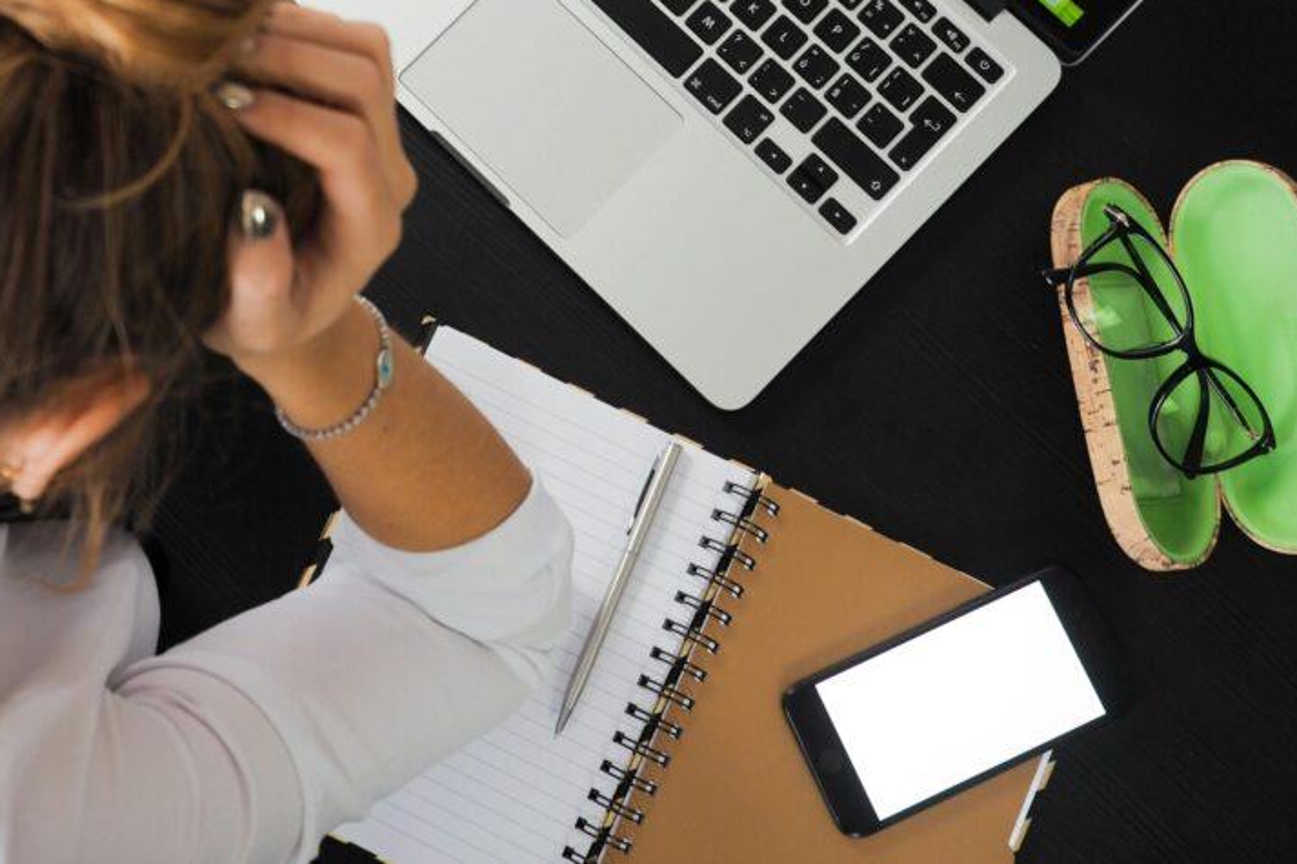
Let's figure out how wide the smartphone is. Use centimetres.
6.9cm
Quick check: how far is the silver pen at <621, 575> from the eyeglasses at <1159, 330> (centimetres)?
26.6cm
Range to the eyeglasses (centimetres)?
75.6cm
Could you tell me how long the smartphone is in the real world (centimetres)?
13.8cm
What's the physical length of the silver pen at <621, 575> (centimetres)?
13.6cm
